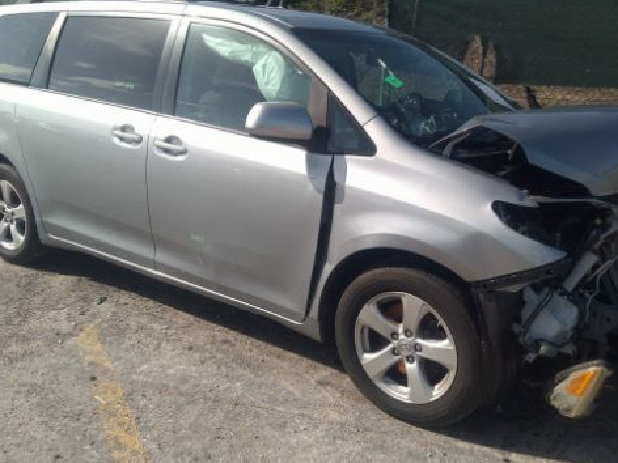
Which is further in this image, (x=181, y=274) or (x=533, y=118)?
(x=181, y=274)

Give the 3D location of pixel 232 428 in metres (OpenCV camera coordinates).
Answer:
(-0.35, 0.90, 3.23)

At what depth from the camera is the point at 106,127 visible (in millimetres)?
4106

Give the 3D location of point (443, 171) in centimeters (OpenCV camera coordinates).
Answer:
(59, -26, 301)

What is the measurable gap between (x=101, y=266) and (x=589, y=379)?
363cm

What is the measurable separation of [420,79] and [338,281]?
4.51ft

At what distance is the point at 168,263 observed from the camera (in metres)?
4.02

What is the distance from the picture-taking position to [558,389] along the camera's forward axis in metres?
2.83

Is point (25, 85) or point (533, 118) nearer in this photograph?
point (533, 118)

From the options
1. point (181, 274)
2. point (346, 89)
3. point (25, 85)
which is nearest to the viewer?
point (346, 89)

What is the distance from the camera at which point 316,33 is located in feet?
12.1

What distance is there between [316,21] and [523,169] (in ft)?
4.94

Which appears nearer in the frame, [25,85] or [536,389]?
[536,389]

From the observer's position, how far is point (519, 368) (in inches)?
120

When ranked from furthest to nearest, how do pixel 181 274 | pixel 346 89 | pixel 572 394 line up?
pixel 181 274
pixel 346 89
pixel 572 394

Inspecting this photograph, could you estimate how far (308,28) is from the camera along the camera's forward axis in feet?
12.2

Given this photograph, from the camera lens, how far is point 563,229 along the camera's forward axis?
10.3 ft

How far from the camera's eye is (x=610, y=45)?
620 cm

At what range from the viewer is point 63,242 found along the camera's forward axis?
466 cm

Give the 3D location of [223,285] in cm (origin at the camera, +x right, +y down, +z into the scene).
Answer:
(-46, 29, 378)

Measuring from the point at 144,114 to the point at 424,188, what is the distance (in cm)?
181

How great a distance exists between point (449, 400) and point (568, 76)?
4.46 metres

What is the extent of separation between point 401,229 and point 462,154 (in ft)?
1.61
